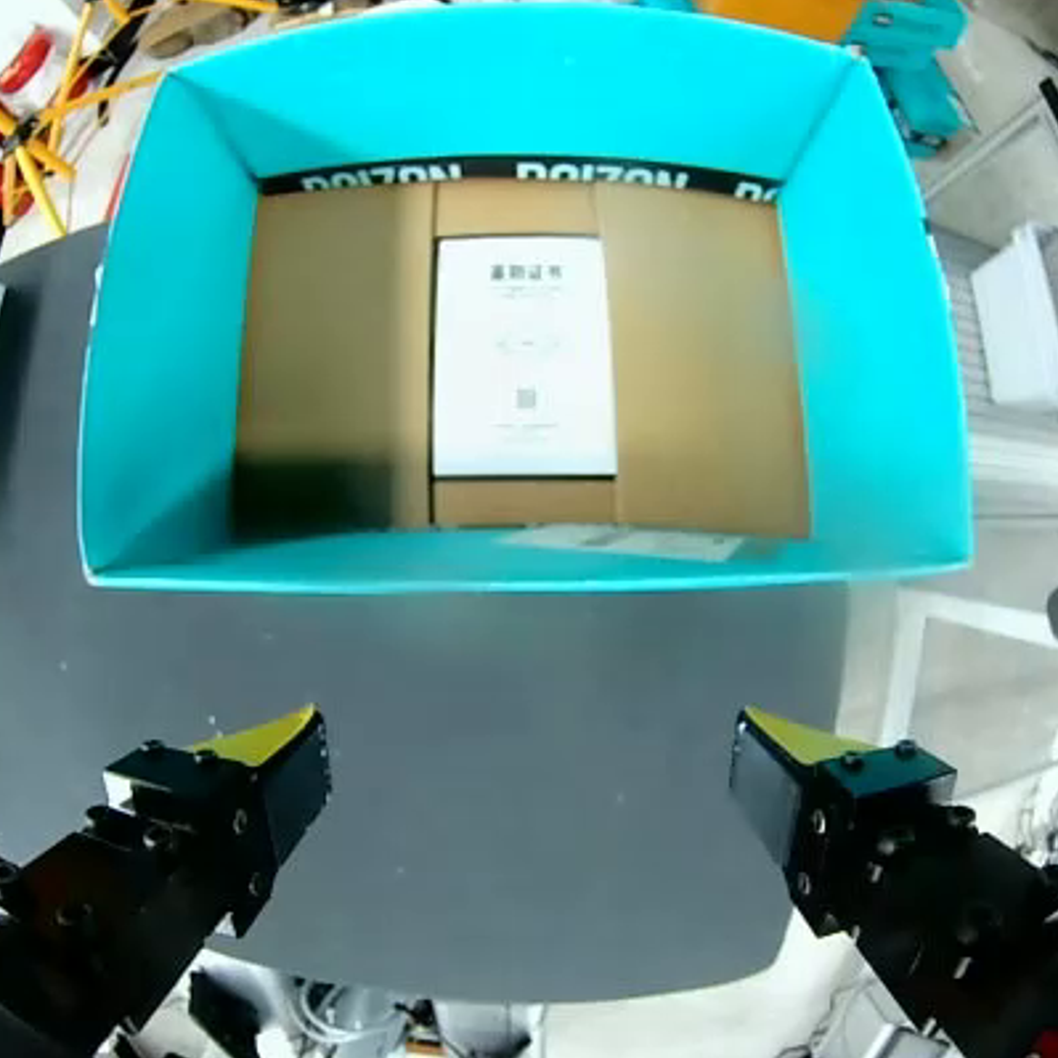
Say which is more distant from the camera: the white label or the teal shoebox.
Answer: the white label
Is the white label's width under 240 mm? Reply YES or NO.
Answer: YES
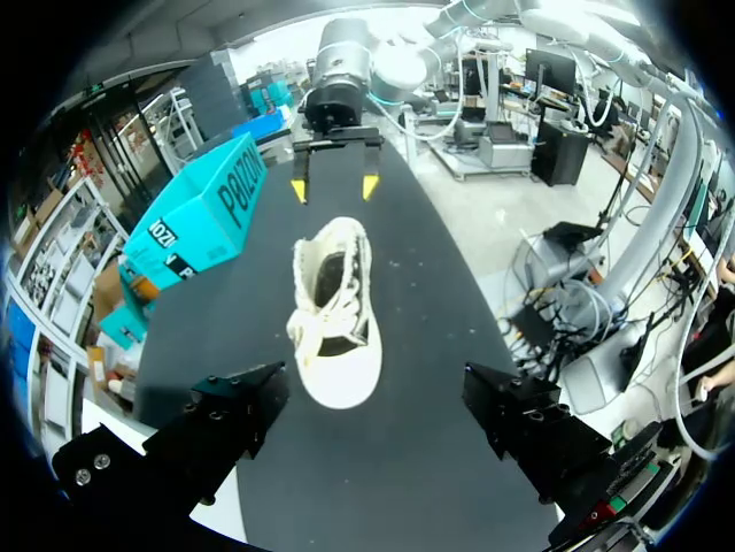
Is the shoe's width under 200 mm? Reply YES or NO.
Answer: YES
